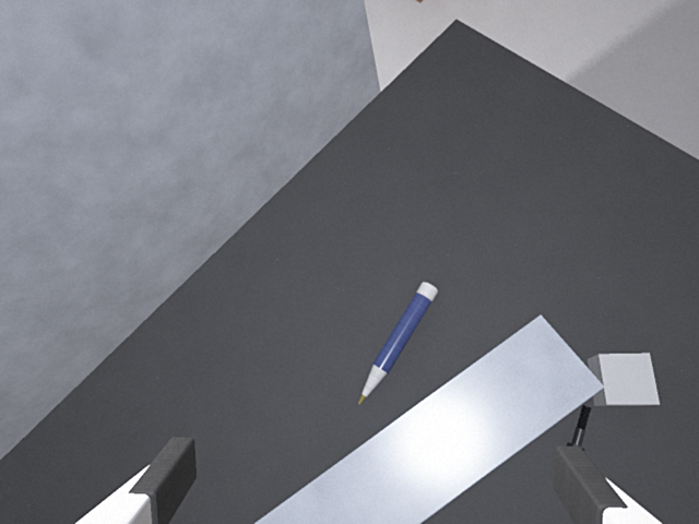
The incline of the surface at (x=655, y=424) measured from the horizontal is 0°.
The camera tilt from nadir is 22°.
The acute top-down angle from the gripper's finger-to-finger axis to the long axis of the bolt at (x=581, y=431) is 68°.
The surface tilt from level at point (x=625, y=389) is 0°.
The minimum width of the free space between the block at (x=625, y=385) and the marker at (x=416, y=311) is 5.8 in.
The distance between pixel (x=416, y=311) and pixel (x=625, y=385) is 7.2 in.
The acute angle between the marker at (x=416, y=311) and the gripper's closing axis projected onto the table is 58°.
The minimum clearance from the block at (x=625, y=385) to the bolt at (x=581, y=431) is 0.2 in.
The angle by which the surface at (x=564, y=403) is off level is 0°.
